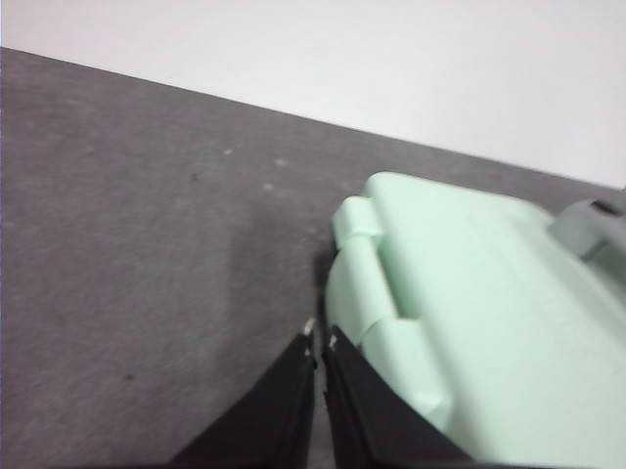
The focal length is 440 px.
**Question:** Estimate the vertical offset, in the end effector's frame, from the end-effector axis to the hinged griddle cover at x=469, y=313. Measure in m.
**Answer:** 0.044 down

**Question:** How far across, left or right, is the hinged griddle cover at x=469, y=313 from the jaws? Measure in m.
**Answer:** 0.074 right

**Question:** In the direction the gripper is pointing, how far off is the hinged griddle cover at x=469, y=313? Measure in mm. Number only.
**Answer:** 91

